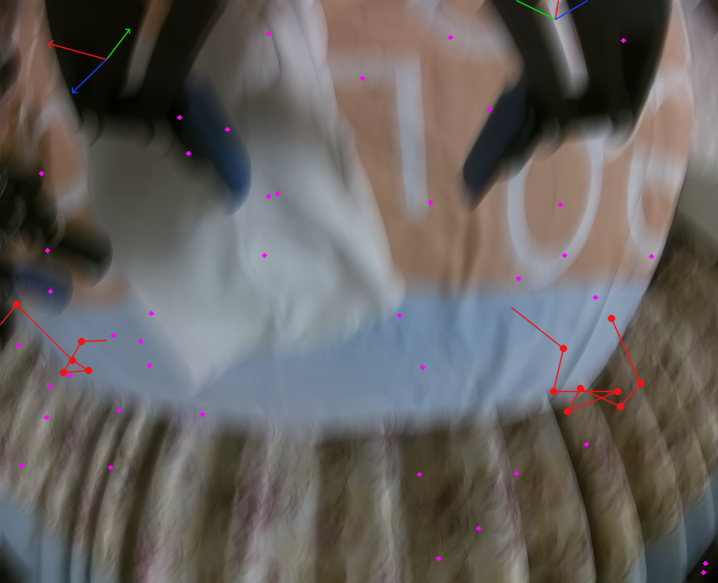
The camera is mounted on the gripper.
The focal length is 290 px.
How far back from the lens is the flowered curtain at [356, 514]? 43.4 cm
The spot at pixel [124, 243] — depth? 15.9 cm
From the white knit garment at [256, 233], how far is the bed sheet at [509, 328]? 25.0 cm
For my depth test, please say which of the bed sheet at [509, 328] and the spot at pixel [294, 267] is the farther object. the bed sheet at [509, 328]
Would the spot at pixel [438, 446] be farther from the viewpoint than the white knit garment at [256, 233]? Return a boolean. true
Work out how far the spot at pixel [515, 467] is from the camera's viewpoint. 48.6 cm
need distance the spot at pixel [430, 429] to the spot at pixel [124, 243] 64.7 cm
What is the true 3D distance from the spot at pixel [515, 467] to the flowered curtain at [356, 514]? 34.8 cm
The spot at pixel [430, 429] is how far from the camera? 59.6 cm
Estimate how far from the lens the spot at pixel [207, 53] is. 9.7 cm
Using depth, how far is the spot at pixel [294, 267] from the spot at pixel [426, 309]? 13.1 cm
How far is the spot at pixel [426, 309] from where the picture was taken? 25.5 cm
